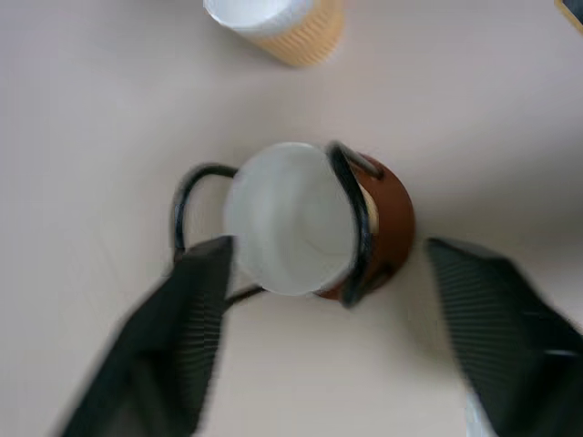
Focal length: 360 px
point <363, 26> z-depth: 0.247 meters
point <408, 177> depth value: 0.236 meters
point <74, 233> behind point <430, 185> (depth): 0.133 meters
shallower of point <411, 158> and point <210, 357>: point <210, 357>
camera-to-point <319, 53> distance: 0.248 meters
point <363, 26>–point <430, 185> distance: 0.119 meters
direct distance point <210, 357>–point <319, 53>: 0.223 meters
